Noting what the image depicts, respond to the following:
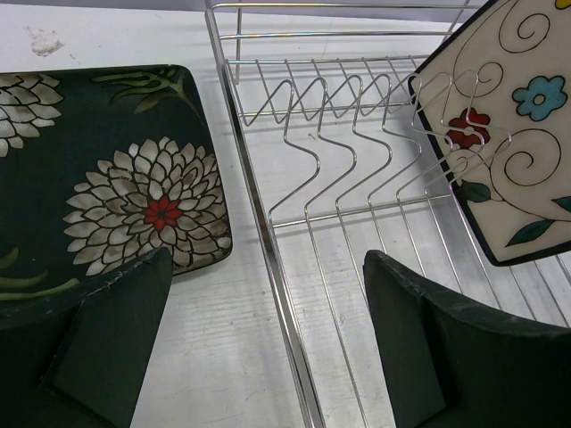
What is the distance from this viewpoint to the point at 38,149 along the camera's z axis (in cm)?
28.1

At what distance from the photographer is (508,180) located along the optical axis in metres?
0.294

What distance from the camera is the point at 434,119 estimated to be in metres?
0.345

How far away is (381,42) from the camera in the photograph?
42.7 centimetres

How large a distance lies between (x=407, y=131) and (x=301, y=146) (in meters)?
0.124

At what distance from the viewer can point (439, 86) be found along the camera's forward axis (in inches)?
13.41

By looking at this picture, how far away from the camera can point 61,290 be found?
240 millimetres

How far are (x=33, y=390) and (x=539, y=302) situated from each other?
0.410 metres

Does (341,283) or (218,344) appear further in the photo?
(341,283)

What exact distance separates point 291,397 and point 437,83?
0.316 metres

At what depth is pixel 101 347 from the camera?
0.305 ft

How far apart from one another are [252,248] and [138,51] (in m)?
0.233

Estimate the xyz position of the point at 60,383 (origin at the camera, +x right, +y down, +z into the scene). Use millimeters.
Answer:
(-48, 36, 76)

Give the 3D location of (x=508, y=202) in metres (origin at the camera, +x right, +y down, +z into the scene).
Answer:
(0.194, -0.012, 0.294)

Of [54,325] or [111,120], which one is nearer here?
[54,325]

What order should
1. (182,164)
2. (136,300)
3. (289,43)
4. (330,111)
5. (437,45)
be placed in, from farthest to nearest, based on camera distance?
(437,45), (289,43), (330,111), (182,164), (136,300)

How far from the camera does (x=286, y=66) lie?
380 millimetres

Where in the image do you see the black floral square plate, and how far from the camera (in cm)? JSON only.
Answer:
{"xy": [99, 187], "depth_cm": 28.1}
